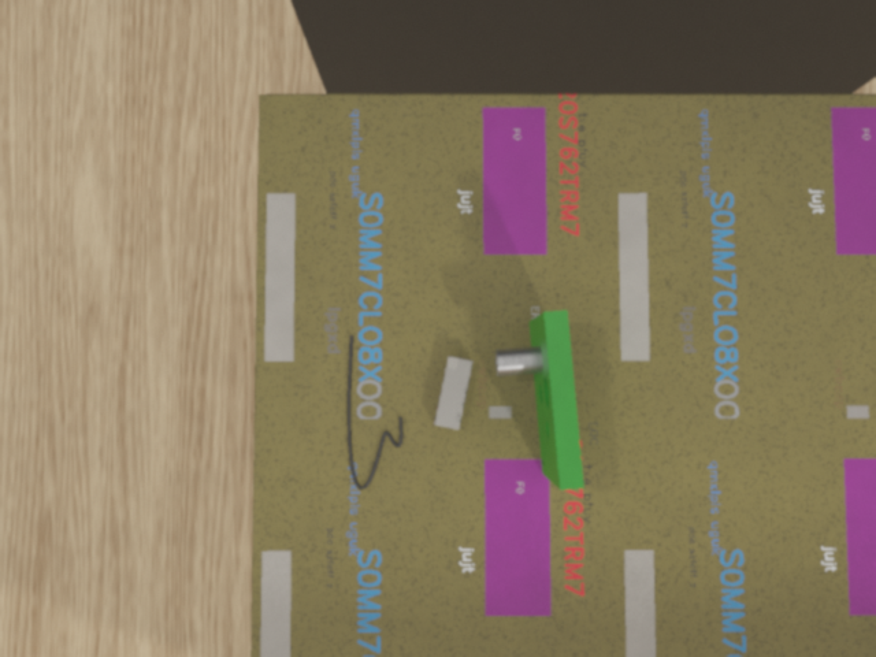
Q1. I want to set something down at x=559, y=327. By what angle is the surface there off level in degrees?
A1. 0

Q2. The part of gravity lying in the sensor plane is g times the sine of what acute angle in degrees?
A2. 4

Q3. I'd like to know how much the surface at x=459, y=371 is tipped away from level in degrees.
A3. 0

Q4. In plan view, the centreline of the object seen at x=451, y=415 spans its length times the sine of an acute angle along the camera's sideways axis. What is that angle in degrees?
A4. 10

